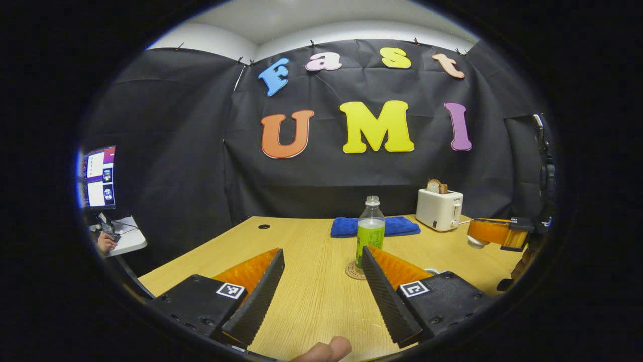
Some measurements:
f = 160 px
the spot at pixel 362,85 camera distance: 25.2 inches
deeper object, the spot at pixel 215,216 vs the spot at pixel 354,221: The spot at pixel 215,216
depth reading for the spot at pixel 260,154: 30.0 inches
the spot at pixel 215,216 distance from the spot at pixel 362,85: 43.2 inches
